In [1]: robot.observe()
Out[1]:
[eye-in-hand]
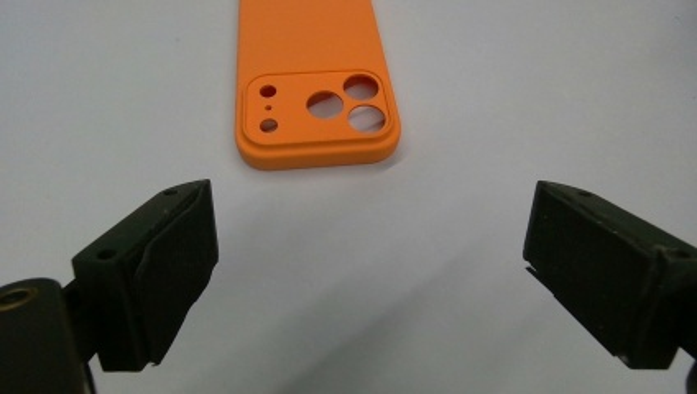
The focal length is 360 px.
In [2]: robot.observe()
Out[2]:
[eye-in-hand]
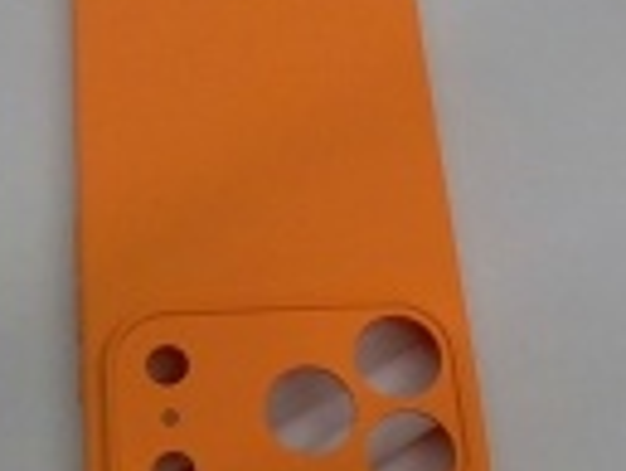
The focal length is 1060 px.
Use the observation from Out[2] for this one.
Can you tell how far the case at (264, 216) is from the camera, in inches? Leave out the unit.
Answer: 8.4
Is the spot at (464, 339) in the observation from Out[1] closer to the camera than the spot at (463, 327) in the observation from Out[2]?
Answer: Yes.
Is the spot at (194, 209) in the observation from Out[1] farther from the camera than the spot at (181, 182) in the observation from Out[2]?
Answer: No.
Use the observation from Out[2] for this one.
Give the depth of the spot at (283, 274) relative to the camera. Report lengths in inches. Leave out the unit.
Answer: 8.2
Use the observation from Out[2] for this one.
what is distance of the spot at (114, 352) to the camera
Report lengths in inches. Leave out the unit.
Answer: 7.6
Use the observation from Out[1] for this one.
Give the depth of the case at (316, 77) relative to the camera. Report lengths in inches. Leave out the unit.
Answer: 6.8
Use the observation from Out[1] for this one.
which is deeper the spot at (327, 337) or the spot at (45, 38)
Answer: spot at (45, 38)
